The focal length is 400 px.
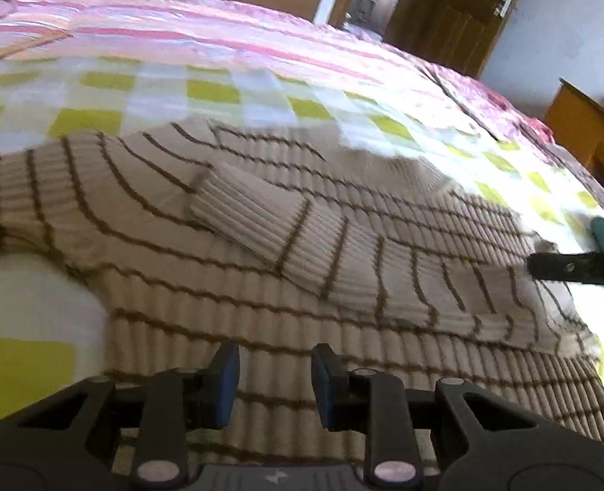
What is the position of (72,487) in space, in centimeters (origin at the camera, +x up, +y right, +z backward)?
(-3.8, -3.6, -4.8)

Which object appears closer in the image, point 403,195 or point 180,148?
point 180,148

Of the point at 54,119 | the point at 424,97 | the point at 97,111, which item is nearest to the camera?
the point at 54,119

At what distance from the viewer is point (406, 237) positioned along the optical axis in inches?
11.61

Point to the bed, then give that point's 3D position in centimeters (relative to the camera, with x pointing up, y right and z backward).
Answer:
[2, 380], at (-5.6, -12.5, -12.8)

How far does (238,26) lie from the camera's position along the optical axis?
734 mm

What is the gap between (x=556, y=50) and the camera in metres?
1.822

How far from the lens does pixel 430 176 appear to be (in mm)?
381

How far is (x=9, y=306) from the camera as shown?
0.151 metres

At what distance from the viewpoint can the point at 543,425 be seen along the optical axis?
6.7 cm

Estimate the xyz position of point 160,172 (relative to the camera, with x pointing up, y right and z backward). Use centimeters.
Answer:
(4.7, -9.0, -24.4)

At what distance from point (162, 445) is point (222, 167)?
0.664 feet

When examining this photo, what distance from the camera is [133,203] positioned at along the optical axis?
214 mm

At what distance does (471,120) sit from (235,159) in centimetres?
63.2

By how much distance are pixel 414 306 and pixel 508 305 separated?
0.308ft

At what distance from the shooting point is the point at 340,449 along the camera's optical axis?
0.515 ft

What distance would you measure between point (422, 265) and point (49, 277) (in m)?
0.234

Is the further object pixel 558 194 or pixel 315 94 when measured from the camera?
pixel 558 194
